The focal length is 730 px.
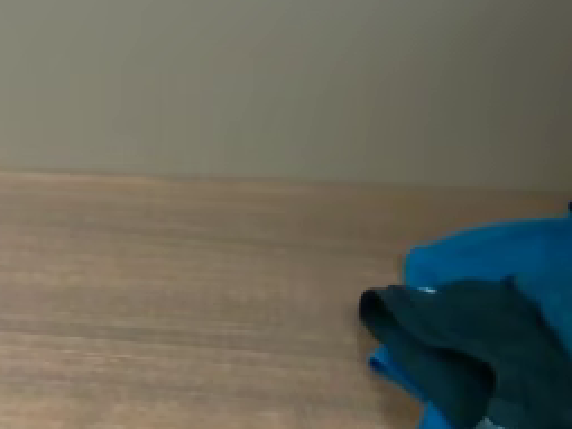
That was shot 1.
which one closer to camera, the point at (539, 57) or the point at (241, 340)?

The point at (241, 340).

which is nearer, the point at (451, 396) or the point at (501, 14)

The point at (451, 396).

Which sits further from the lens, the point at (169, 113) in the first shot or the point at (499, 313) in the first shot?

The point at (169, 113) in the first shot.

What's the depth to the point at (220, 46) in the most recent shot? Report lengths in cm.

57.9 centimetres.

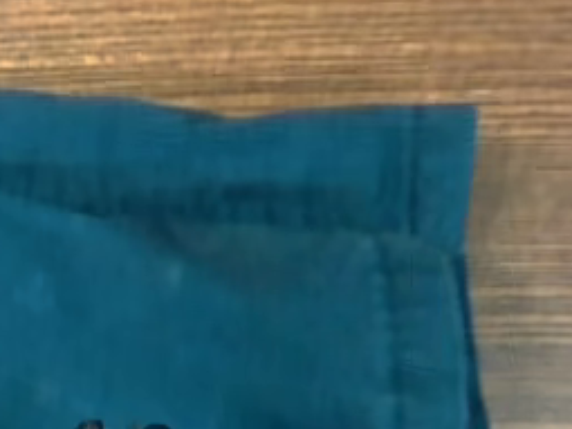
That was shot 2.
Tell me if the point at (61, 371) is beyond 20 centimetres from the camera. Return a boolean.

False

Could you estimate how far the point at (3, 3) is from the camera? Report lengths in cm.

16.5 centimetres.

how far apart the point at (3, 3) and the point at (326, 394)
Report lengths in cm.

11.6 centimetres.

